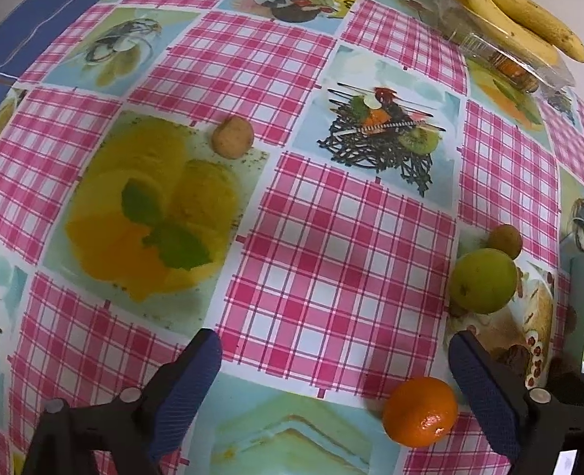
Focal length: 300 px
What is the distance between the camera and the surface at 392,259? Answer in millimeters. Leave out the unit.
163
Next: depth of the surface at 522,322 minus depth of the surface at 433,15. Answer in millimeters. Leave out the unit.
-103
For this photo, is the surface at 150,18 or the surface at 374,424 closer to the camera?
surface at 374,424
